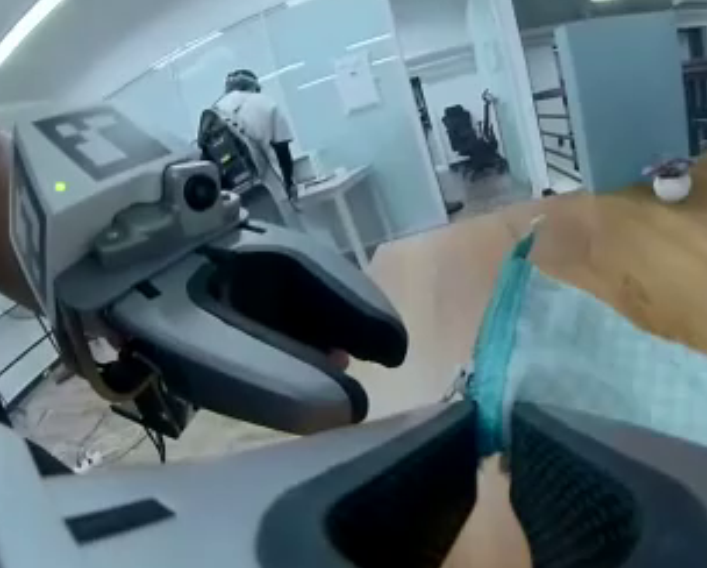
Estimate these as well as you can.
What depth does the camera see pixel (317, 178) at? Approximately 2.855 m.
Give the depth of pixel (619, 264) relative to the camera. Somewhere near 0.334 m.
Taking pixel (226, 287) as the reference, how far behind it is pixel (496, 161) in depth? Estimated 4.584 m.
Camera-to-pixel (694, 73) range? Roughly 0.648 m from the viewpoint.
